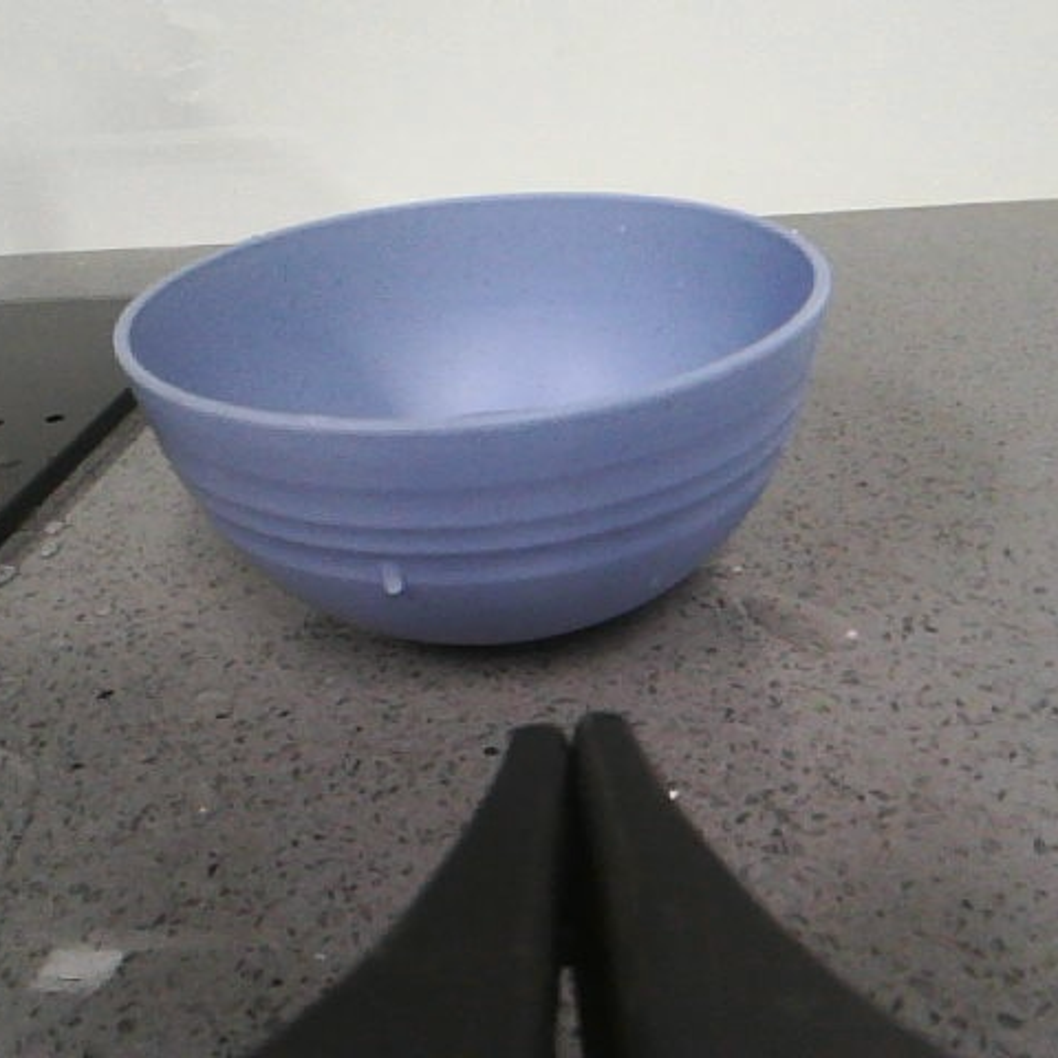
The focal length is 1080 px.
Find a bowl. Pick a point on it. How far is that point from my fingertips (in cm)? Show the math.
Where the fingertips would meet: pixel (583, 799), depth ≈ 11.7 cm
Bowl: pixel (536, 336), depth ≈ 30.6 cm
Forward = object depth - fingertip depth = 30.6 - 11.7 = 18.9 cm
Right of the fingertips ≈ -1.2 cm
Down from the fingertips ≈ -8.0 cm
Total distance = √(forward² + right² + down²) = √(18.9² + (-1.2)² + (-8.0)²) = 20.6 cm
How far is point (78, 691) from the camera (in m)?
0.237
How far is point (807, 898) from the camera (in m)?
0.177
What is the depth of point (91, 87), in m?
0.525
